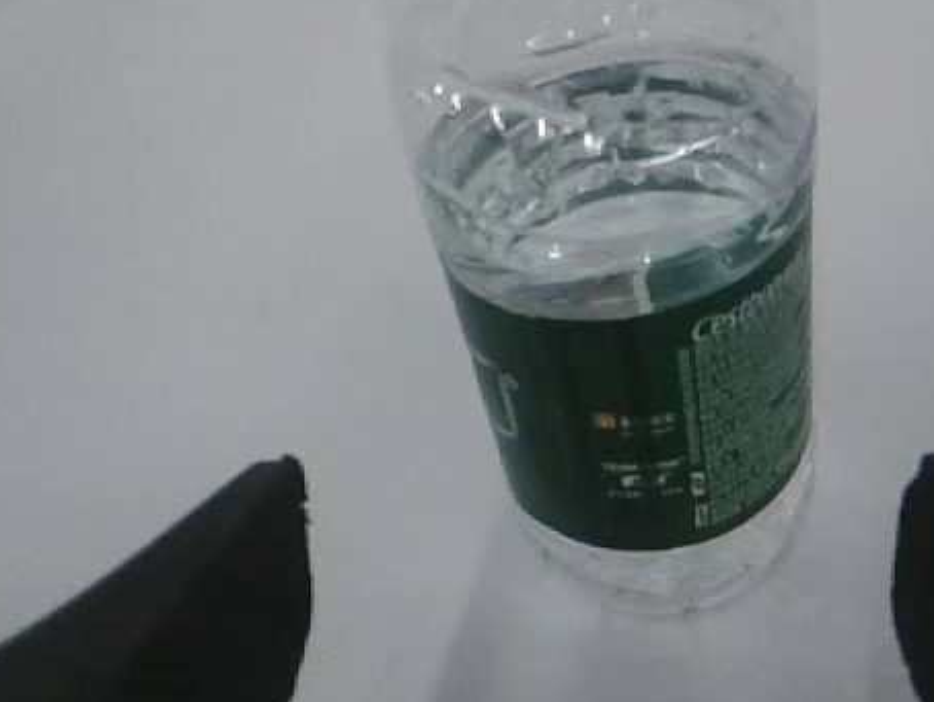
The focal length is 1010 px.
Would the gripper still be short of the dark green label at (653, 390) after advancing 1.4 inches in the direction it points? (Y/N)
N.
